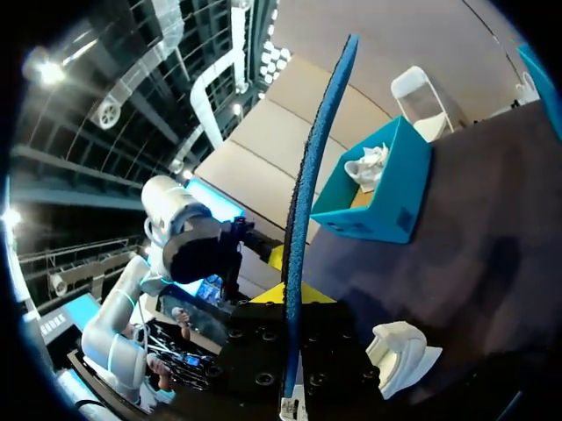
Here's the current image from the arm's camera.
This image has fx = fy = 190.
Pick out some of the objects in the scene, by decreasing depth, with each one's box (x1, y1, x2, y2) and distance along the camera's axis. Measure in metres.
1. white folding chair: [391, 66, 454, 142]; 0.817 m
2. white shoe: [344, 144, 389, 193]; 0.536 m
3. teal storage box: [311, 117, 432, 243]; 0.338 m

